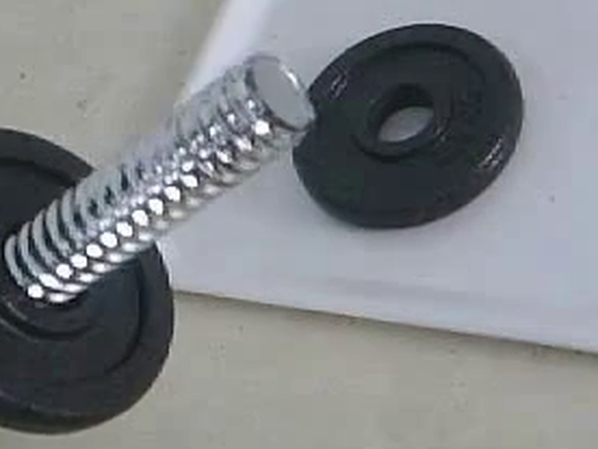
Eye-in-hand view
Question: How much distance separates the camera from the black plate at 464,148? Measure in cm.
Answer: 39.2

Question: Find the distance between the surface at 126,389 and the surface at 146,207. Measure in cm.
Answer: 5.2

Question: What's the depth of the surface at 421,7 in this frame? Measure in cm.
Answer: 45.6

